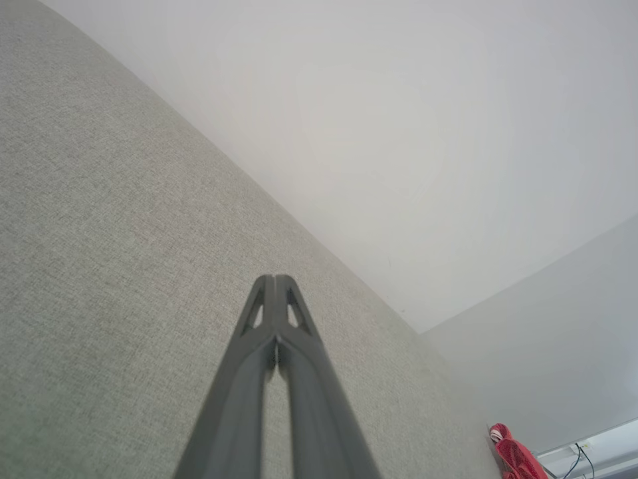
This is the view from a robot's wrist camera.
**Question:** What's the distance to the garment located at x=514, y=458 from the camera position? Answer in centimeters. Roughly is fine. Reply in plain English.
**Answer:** 51 cm or so.

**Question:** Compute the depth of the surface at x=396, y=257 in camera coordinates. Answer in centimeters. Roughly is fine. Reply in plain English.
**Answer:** 75 cm or so.

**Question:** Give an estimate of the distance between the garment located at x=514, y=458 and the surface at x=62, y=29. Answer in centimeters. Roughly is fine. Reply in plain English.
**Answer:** 83 cm or so.

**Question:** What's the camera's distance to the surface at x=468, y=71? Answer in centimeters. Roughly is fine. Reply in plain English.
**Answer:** 54 cm from the camera.

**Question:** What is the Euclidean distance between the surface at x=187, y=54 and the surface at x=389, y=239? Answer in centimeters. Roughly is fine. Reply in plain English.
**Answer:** 52 cm

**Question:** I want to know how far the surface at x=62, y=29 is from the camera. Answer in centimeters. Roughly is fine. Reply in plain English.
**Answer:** 34 cm, roughly.

